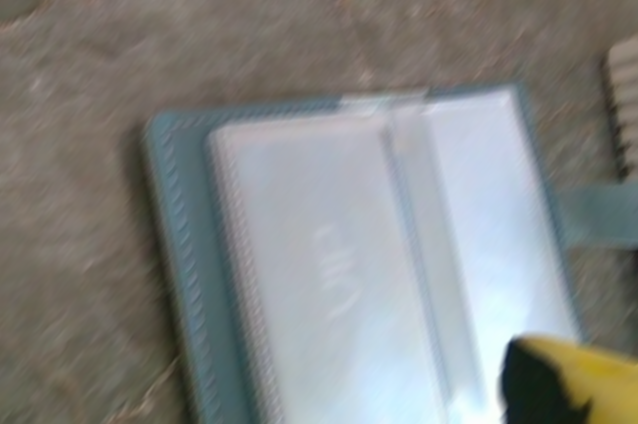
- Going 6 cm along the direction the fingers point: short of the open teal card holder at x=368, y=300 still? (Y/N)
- N
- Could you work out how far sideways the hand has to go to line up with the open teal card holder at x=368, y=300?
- 2.9 cm to the right
